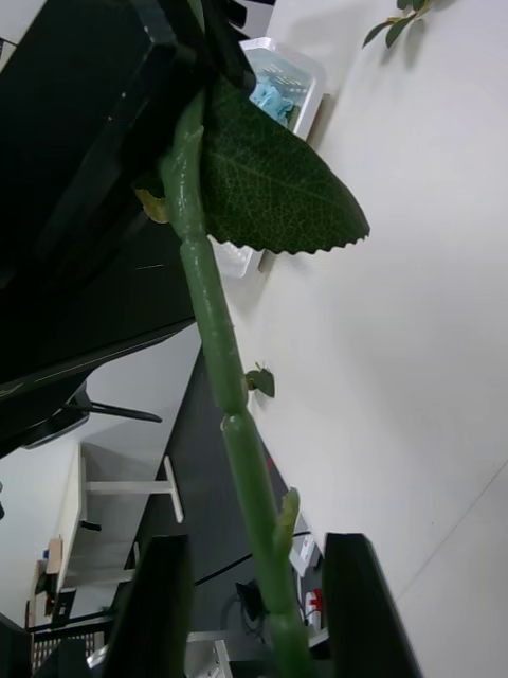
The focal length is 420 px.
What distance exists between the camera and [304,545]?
1593mm

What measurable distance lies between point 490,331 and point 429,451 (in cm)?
12.7

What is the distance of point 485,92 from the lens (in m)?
0.40

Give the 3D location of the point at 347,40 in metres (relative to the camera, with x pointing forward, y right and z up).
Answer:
(0.616, 0.148, 0.449)

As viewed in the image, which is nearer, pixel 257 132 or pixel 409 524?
pixel 257 132

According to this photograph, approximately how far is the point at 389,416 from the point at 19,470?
10.366ft

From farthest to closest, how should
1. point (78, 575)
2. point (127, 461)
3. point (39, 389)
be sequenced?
point (78, 575), point (127, 461), point (39, 389)

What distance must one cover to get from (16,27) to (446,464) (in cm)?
238.0

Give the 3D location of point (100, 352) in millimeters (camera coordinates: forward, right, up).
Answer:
(99, -35, -3)

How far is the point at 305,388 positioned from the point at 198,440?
2360mm

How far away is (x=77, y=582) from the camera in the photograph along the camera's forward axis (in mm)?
3589

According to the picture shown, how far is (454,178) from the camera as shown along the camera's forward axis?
0.41m

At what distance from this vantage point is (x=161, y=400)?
3.10 meters

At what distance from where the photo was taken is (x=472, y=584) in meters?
0.34

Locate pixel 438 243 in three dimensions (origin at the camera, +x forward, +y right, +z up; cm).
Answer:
(42.1, 19.3, 9.9)

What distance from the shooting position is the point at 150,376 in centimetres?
294.6

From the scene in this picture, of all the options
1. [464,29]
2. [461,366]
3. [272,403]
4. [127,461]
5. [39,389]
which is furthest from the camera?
[127,461]

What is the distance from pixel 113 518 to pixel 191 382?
4.816ft

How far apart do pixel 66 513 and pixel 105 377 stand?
1.09 m

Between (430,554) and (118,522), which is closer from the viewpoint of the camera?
(430,554)

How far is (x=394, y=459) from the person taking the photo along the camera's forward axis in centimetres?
43.4

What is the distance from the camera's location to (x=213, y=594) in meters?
2.36
